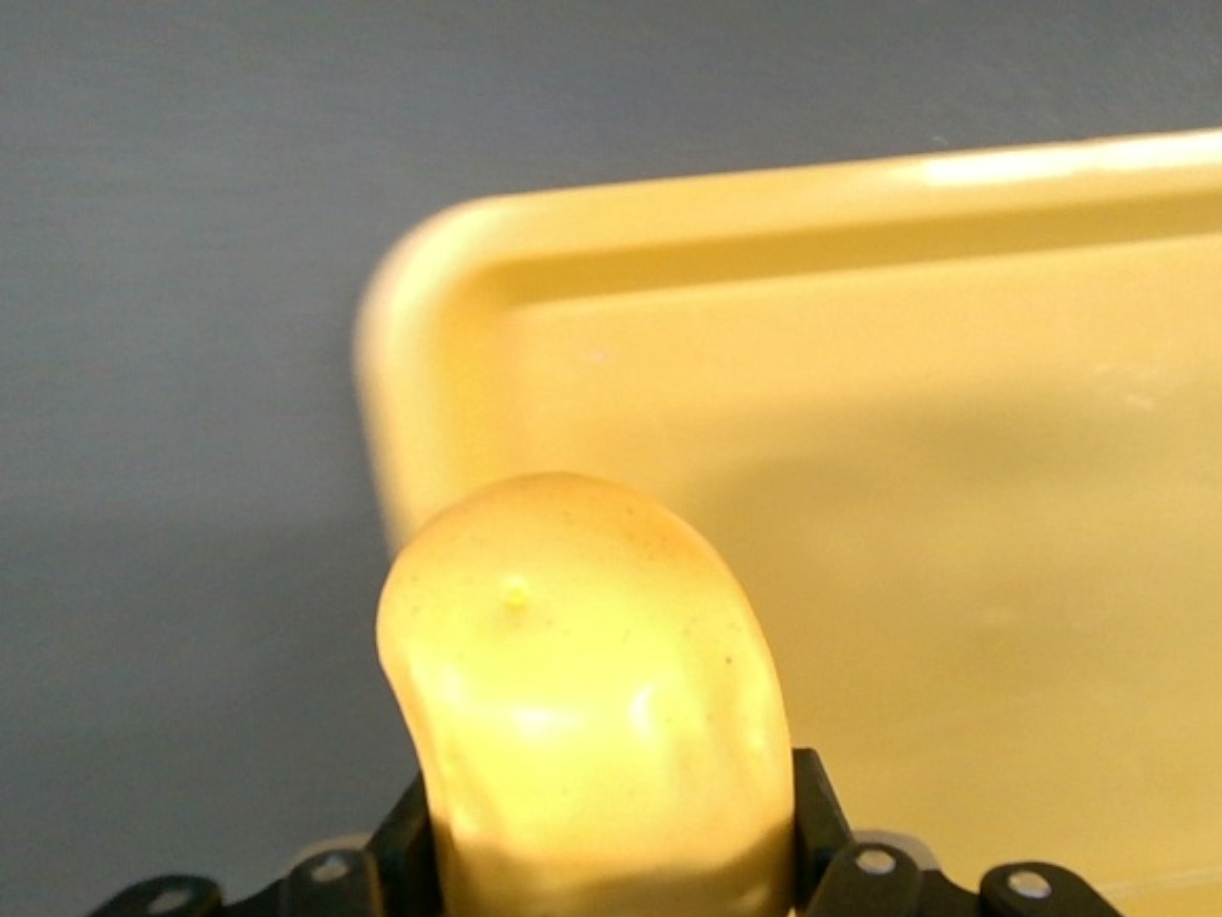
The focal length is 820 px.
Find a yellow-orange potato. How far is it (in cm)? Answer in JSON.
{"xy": [579, 739], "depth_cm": 11.4}
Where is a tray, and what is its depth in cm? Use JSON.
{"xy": [442, 318], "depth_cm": 19.7}
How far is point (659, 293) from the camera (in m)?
0.221
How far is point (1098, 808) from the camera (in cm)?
27.1
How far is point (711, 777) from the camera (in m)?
0.119
